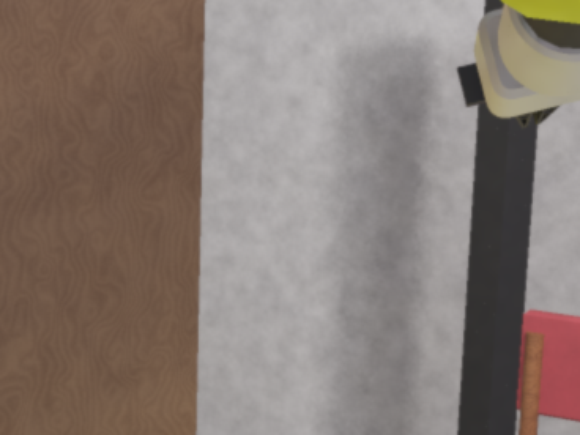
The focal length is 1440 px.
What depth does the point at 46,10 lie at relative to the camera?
17.39 inches

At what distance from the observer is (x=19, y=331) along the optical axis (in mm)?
451

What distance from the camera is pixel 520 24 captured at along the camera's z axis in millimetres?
704

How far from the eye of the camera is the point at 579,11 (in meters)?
0.612

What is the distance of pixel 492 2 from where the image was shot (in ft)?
8.395

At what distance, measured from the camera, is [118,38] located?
467 mm

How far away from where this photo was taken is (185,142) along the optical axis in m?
0.499

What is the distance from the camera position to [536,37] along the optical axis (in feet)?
2.304
